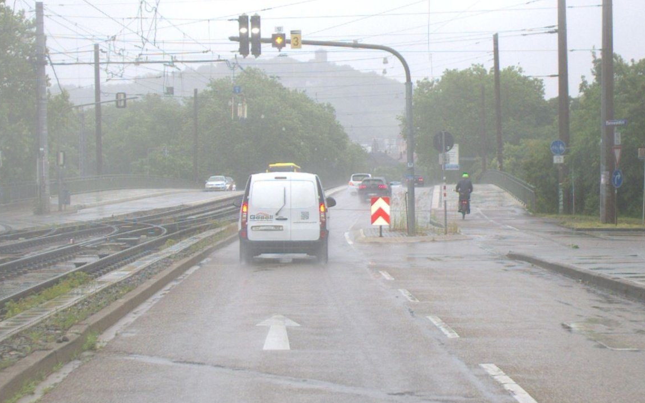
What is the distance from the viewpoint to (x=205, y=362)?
16512 mm

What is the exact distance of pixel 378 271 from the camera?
171 feet

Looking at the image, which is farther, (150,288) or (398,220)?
(398,220)

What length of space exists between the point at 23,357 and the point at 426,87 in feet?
130

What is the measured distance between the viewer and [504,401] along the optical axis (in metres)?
13.7

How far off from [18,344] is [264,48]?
37.5 metres

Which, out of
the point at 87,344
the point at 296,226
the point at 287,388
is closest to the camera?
the point at 287,388

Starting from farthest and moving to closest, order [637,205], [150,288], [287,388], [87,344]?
[637,205] > [150,288] > [87,344] > [287,388]

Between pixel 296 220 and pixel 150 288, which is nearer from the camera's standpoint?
pixel 150 288

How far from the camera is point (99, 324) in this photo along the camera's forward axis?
1868 cm

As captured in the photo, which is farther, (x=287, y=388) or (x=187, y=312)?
(x=187, y=312)

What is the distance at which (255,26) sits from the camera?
53678 millimetres

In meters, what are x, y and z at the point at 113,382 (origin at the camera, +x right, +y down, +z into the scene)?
(-1.61, 1.39, 14.82)

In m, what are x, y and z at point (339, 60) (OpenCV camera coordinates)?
(0.45, -3.77, 52.06)

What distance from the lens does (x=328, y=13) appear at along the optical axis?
176ft

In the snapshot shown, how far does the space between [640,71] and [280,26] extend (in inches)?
1132

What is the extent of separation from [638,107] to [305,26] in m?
24.2

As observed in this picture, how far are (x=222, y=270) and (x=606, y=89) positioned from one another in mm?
45452

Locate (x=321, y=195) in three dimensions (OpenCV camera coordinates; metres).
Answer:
(-0.03, -0.11, 36.90)

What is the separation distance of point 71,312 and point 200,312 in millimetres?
3034

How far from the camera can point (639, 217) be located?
73.1 metres

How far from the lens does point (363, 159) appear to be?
52.2m

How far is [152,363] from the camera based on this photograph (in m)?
16.6
